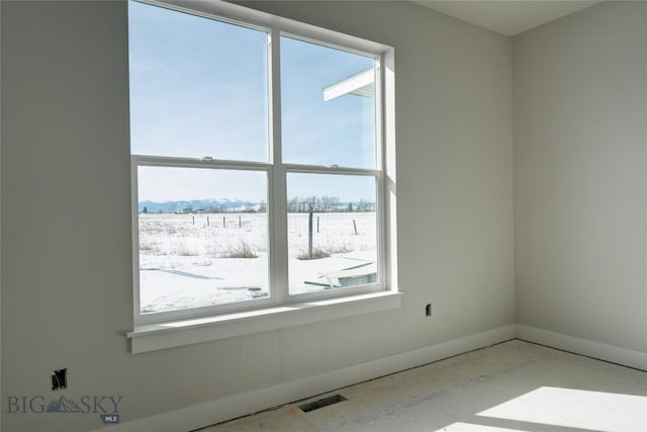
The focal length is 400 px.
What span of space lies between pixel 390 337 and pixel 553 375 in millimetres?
1311

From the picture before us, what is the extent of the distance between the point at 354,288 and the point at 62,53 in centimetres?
245

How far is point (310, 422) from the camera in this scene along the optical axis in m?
2.53

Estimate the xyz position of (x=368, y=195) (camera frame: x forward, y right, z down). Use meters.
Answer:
(3.40, 0.38, -0.17)

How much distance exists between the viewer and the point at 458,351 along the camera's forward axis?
374 centimetres

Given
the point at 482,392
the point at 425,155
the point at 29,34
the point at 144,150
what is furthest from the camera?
the point at 425,155

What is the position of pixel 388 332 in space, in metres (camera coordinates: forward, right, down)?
(3.33, 0.54, 0.96)

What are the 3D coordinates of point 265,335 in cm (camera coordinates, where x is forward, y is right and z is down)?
(274, -39, 81)

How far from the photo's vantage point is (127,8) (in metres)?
2.34

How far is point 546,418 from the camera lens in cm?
254

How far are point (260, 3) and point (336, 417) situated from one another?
276 centimetres

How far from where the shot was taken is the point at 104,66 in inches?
88.9

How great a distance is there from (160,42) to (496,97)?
323 centimetres

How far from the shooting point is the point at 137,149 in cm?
244

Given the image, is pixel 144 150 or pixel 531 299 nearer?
pixel 144 150

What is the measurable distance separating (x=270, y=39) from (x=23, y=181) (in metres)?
1.78

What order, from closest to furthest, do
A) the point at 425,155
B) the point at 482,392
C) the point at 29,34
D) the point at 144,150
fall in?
1. the point at 29,34
2. the point at 144,150
3. the point at 482,392
4. the point at 425,155

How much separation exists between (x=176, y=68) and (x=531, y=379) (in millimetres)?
3424

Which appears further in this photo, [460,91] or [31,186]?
[460,91]

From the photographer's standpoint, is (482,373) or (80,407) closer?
(80,407)

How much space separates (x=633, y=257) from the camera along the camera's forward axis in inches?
133

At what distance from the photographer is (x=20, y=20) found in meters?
2.03

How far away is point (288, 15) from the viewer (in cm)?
283
